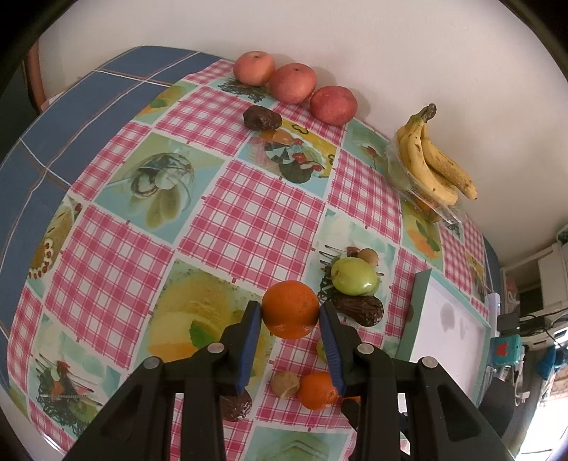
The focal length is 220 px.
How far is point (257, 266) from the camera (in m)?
0.208
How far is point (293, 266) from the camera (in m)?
0.221
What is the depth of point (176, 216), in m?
0.193
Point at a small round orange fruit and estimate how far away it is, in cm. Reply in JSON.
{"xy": [290, 306], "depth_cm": 11.5}
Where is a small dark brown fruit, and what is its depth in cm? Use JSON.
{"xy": [259, 119], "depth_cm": 23.1}
